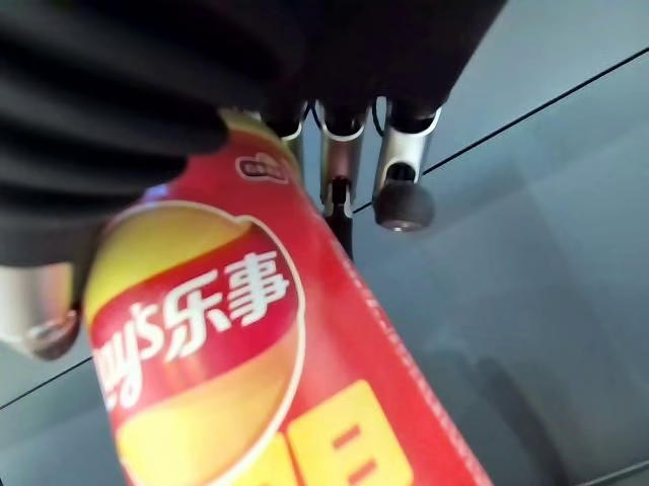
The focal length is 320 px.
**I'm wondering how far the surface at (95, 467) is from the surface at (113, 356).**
approximately 13.3 inches

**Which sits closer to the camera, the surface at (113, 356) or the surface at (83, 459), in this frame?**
the surface at (113, 356)

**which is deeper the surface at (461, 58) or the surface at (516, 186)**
the surface at (516, 186)

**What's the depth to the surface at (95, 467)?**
approximately 11.8 inches

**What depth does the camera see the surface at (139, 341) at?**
approximately 2.3 inches

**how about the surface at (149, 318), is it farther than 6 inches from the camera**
no

